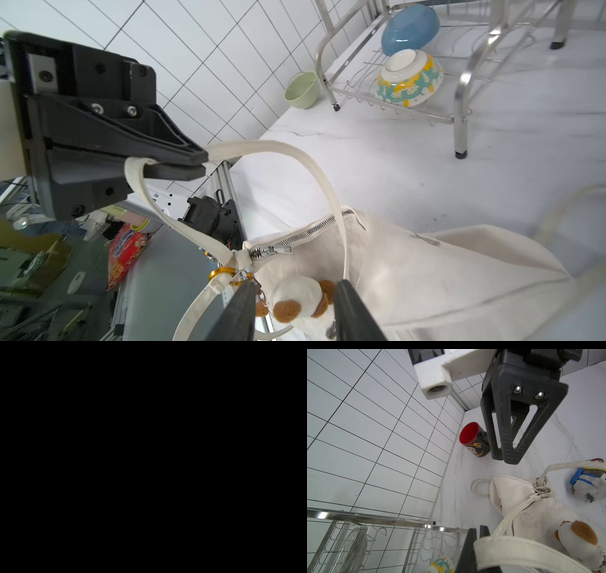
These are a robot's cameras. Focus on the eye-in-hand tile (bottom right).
How far is the grey penguin plush at pixel (590, 484) from where the picture was taken?

23.1 cm

From where this photo was taken, how far away is the point at (363, 543)?

26.7 cm

What distance is there between the point at (363, 543) and the grey penguin plush at pixel (590, 484)?

47.3 cm

between the point at (402, 504) and the point at (428, 378) which is further from camera

the point at (402, 504)

What's the z-distance of the point at (325, 410) from the camera?

43.9 cm

Not the pixel distance, the real one: how far is the point at (325, 410) from the point at (392, 414)?

17.8 cm

i need the depth for the point at (543, 375)

8.0 cm

Between the point at (428, 378) and the point at (543, 375), how far is it?

8.3 cm

